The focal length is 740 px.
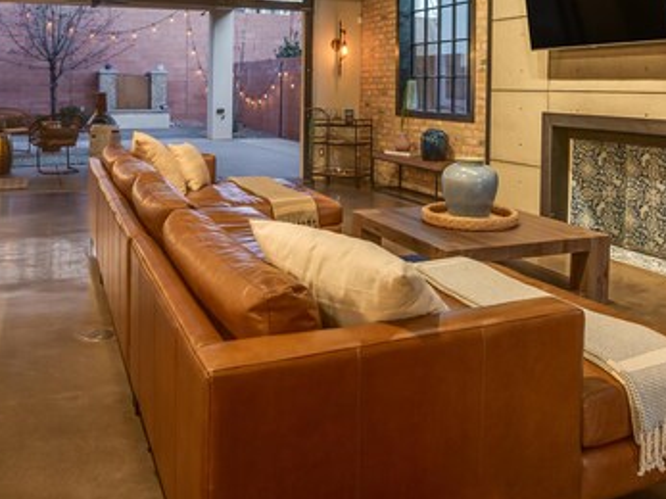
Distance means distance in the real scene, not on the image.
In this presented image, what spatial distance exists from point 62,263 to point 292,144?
10023 mm

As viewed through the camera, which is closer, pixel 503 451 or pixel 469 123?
pixel 503 451

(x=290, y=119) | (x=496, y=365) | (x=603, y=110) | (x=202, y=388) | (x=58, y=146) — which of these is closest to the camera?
(x=202, y=388)

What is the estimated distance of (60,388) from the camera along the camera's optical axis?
123 inches

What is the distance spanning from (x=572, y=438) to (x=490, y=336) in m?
0.42

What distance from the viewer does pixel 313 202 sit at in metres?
5.06

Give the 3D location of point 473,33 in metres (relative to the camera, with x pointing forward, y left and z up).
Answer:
(7.09, -1.37, 2.11)

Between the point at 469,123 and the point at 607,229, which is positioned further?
the point at 469,123

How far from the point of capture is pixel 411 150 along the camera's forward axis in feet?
27.4

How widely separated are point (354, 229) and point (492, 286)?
2.02 metres

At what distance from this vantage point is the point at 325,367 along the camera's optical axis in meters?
1.62

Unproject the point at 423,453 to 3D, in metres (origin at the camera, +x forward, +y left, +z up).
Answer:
(1.79, -0.21, -0.48)

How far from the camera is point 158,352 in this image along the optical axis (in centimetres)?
211

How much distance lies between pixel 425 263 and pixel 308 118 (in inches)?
256

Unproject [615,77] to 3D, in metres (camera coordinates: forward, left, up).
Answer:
(5.29, -2.03, 1.24)

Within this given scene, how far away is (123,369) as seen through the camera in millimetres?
3339

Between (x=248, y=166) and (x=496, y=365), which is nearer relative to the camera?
(x=496, y=365)

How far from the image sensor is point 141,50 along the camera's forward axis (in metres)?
18.6

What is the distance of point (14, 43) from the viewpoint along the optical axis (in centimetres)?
1705

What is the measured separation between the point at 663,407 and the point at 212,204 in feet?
10.5

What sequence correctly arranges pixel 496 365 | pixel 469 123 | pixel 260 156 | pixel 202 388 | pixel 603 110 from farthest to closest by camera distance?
1. pixel 260 156
2. pixel 469 123
3. pixel 603 110
4. pixel 496 365
5. pixel 202 388

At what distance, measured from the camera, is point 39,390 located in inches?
122

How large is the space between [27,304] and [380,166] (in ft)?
18.7
